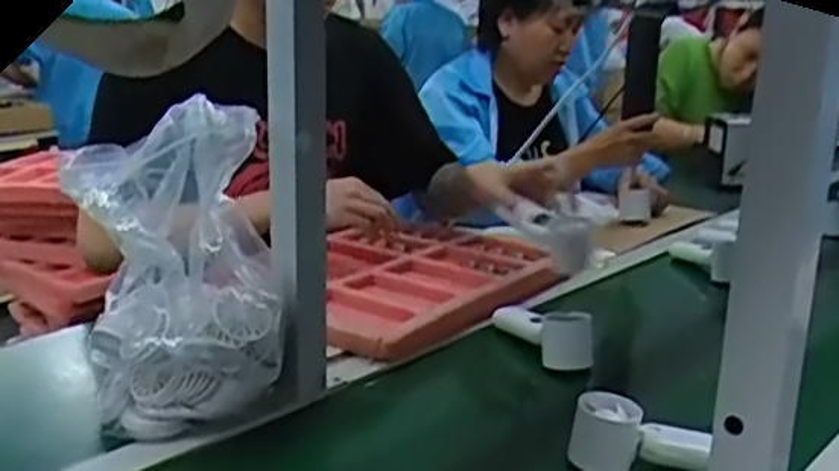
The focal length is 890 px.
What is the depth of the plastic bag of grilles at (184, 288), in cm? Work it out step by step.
Edge pixels: (170, 109), (220, 417)
Physical size ~ 27.1 cm
Apparent size = sqrt((220 - 170)**2 + (417 - 109)**2) = 312 px
Distance = focal length * physical size / apparent size = 890 * 27.1 / 312 = 77.3 cm
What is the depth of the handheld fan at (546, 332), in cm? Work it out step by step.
Edge pixels: (491, 321), (592, 330)
Physical size ~ 11.2 cm
Apparent size = sqrt((592 - 491)**2 + (330 - 321)**2) = 101 px
Distance = focal length * physical size / apparent size = 890 * 11.2 / 101 = 98.7 cm
